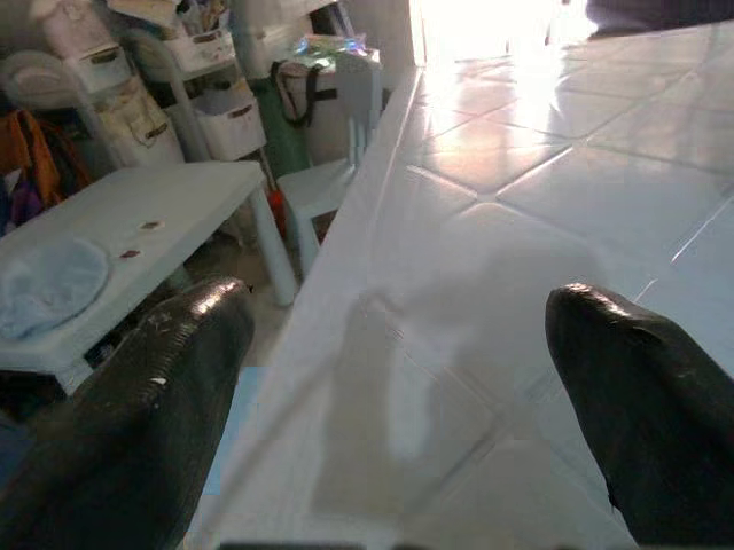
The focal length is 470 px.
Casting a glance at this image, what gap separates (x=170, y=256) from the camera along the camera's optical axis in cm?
86.4

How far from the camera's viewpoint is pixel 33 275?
2.623 ft

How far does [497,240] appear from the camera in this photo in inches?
9.25

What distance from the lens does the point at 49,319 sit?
27.82 inches

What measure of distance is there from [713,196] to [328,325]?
0.212m

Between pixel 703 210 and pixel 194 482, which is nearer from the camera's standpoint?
pixel 194 482

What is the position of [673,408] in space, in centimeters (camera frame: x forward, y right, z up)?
(6.5, 4.3, -1.9)

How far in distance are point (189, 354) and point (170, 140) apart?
59.87 inches

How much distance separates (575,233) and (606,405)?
16.6cm

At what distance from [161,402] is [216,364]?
0.020 metres

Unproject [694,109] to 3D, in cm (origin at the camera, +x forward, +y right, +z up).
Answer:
(35.3, 24.8, 12.6)

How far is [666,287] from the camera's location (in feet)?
0.616

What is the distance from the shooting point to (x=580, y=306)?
0.289 feet

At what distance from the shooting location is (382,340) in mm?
185

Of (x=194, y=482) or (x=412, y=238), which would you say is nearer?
(x=194, y=482)

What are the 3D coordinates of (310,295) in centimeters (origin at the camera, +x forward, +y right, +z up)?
(21.8, -2.8, -1.0)

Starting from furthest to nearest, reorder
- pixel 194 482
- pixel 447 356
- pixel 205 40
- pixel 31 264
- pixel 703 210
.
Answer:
pixel 205 40 > pixel 31 264 > pixel 703 210 > pixel 447 356 > pixel 194 482

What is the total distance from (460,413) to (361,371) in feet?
0.131

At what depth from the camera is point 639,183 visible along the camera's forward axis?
26.4cm

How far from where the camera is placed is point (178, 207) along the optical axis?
100.1cm

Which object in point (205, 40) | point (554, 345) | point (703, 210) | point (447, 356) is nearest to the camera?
point (554, 345)

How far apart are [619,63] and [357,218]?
0.409m

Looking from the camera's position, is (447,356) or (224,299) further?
(447,356)
